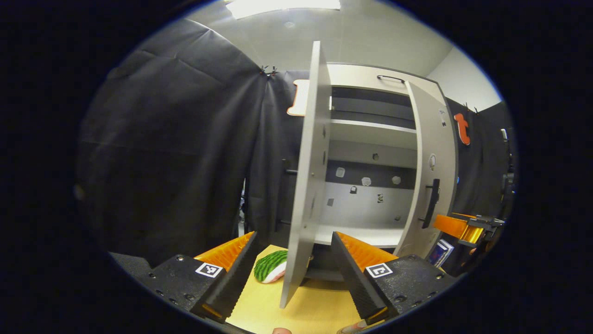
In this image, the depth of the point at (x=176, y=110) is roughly 319 mm.
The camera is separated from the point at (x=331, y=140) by 703 mm.
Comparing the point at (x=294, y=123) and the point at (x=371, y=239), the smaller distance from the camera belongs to the point at (x=371, y=239).
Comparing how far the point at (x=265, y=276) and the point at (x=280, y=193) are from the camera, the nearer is the point at (x=265, y=276).
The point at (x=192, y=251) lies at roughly 362 mm from the camera.
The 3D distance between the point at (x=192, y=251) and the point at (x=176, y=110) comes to 555 mm.
